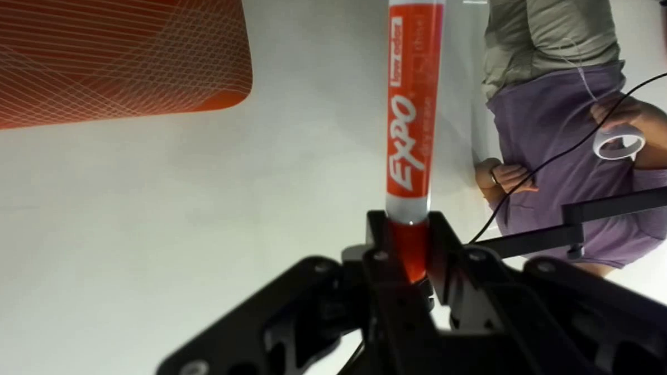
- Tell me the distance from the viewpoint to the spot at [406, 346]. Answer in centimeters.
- approx. 8.1cm
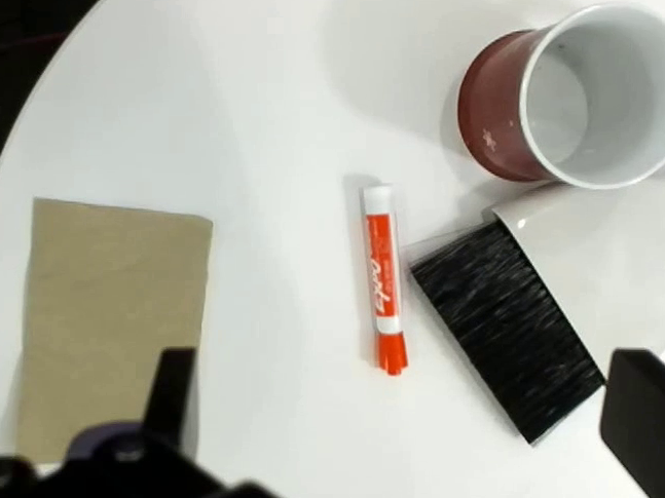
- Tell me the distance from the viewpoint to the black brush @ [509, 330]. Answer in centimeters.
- approx. 48.1cm
